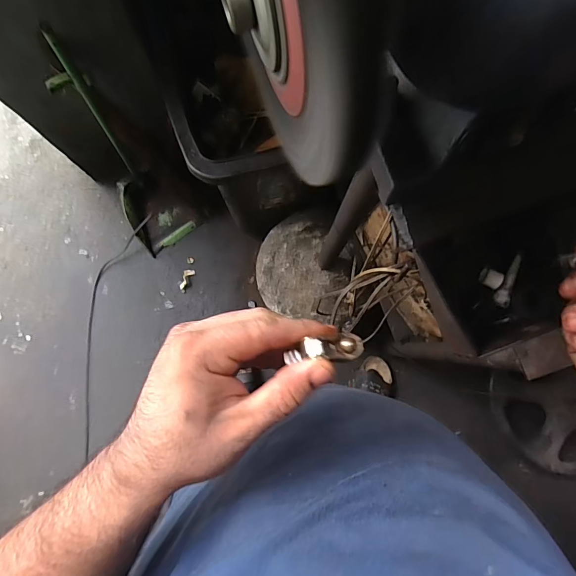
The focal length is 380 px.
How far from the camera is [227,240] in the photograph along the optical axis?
1.38 metres

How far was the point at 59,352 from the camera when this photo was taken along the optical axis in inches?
56.20

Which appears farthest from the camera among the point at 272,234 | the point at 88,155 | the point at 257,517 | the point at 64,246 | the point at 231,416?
the point at 64,246

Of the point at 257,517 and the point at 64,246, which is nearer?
the point at 257,517

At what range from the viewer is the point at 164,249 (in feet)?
4.63

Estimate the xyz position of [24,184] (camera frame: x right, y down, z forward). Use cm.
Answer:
(-108.4, -42.7, 155.5)

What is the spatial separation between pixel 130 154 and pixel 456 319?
114.4 cm

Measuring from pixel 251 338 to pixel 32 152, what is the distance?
1.84 m

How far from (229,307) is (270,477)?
1.13 meters

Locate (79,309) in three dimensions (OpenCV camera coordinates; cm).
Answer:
(-78.3, 8.1, 142.3)

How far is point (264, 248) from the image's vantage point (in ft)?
3.92

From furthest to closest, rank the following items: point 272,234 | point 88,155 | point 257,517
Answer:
point 88,155, point 272,234, point 257,517

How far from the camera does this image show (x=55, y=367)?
1427 millimetres

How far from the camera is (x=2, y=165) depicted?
5.237ft

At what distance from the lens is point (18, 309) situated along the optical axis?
4.770 feet

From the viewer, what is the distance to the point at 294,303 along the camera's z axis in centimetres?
111.9

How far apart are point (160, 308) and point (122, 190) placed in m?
0.44

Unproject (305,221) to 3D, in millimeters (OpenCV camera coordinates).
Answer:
(53, -199, 1140)

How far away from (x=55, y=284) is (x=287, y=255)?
96.4cm

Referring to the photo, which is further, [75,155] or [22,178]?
[22,178]

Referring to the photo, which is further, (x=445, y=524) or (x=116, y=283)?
(x=116, y=283)

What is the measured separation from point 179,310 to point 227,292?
184mm

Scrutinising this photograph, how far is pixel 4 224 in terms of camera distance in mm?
1522
